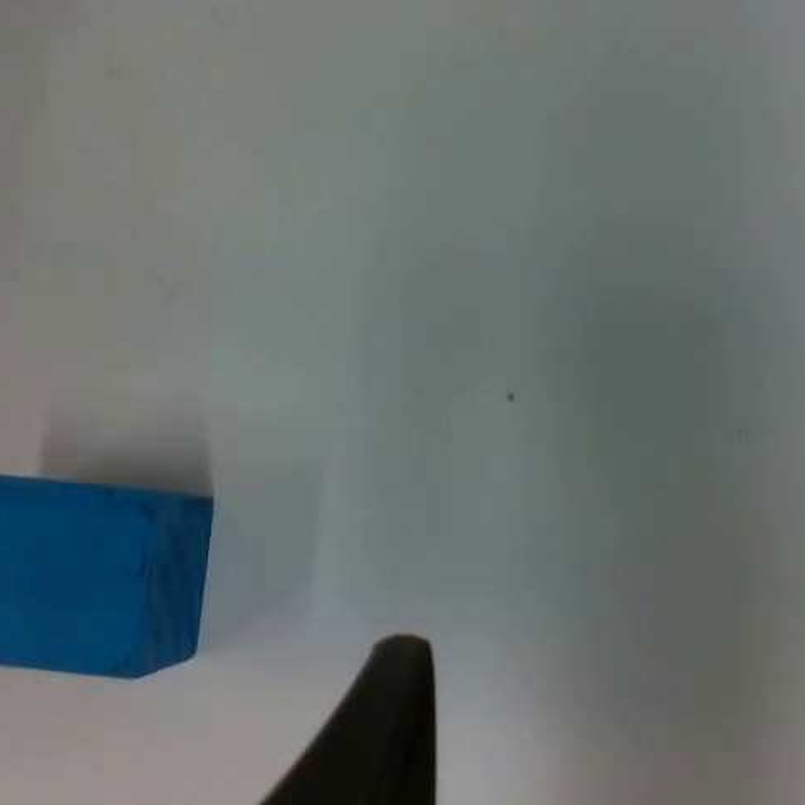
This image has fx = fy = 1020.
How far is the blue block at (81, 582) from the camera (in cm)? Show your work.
True size ≈ 4.8 cm
Endpoints: (72, 672), (92, 485)
Apparent size = √((92 - 72)² + (672 - 485)²) = 188 px
Distance from the camera = focal length × true size / apparent size = 1020 × 4.8 / 188 = 26.0 cm
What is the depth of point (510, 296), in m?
0.321
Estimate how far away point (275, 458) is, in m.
0.317
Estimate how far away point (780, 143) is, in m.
0.324
